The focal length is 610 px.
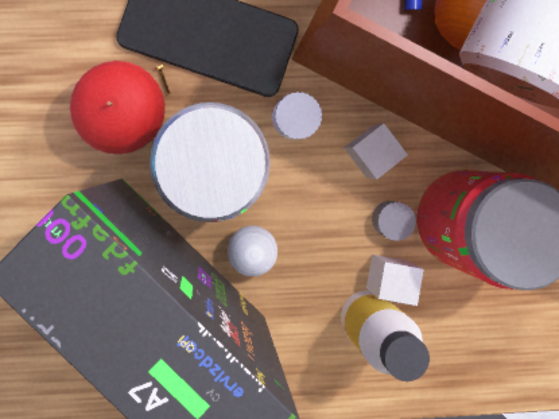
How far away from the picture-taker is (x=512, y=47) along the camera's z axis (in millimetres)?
379

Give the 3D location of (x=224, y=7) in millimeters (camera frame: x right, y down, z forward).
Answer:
(-45, -166, 481)

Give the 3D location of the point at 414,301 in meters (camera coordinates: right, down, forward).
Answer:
(0.104, 0.069, 0.491)

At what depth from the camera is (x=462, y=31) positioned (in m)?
0.46

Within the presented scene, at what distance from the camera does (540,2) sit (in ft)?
1.22

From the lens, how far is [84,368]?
305 mm

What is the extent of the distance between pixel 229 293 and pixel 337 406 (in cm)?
14.5

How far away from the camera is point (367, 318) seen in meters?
0.46

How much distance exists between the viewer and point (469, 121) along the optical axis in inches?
16.72

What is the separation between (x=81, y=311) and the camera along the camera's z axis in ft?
0.99

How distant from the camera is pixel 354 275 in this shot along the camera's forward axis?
523 mm

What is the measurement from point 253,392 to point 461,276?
0.904ft
